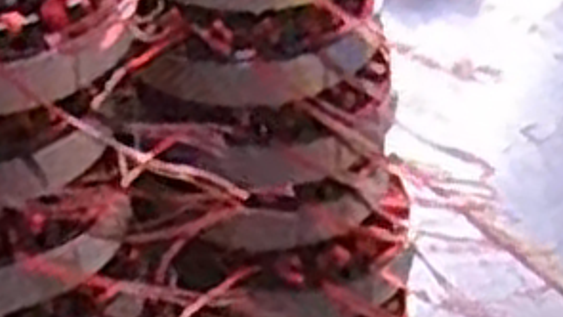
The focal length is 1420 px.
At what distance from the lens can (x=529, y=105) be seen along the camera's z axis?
2.235 ft

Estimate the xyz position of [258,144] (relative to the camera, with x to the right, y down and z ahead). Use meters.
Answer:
(-0.007, -0.005, 0.443)

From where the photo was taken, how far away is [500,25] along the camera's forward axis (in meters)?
0.76

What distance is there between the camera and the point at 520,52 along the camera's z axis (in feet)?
2.39

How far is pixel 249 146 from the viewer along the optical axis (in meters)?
0.44

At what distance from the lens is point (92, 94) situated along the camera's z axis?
15.00 inches

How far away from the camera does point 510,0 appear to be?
790mm

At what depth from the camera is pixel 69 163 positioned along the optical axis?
1.211ft

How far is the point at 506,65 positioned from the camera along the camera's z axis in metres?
0.72

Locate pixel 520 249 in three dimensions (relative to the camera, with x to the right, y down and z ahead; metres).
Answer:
(0.099, 0.037, 0.595)

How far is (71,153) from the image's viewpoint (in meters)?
0.37

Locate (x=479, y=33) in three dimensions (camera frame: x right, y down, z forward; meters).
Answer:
(0.105, -0.066, 0.753)
